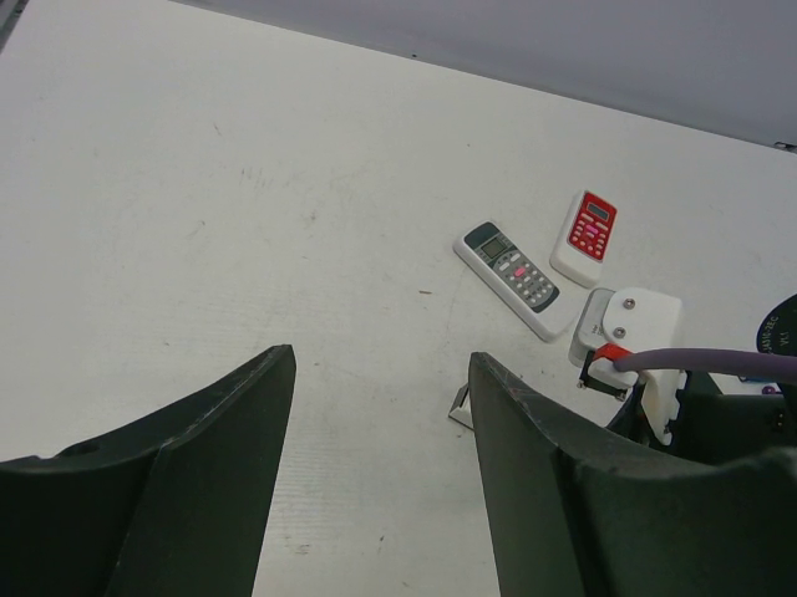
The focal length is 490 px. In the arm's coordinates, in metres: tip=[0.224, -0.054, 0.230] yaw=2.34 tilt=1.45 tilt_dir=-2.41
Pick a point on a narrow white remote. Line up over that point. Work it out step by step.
Narrow white remote: pixel (513, 276)
Spot straight below the gripper: (293, 494)
Offset right in the image ≈ 0.178 m
Offset up in the image ≈ 0.205 m
Image right, in the arm's axes = (cos(yaw), sin(yaw)) = (cos(2.34), sin(2.34)) = (-0.696, 0.718)
Image up, in the arm's axes = (-sin(yaw), cos(yaw)) = (-0.718, -0.696)
Move = offset right · image right + offset up · image up = 0.178 · (-0.696, 0.718) + 0.205 · (-0.718, -0.696) = (-0.271, -0.015) m
Target = tip + move = (0.224, -0.054) + (-0.271, -0.015) = (-0.047, -0.069) m
Length of the move = √((-0.271)² + (-0.015)²) = 0.271 m
Lined up before moving (within 0.02 m)? 0.271 ≥ 0.02, so no
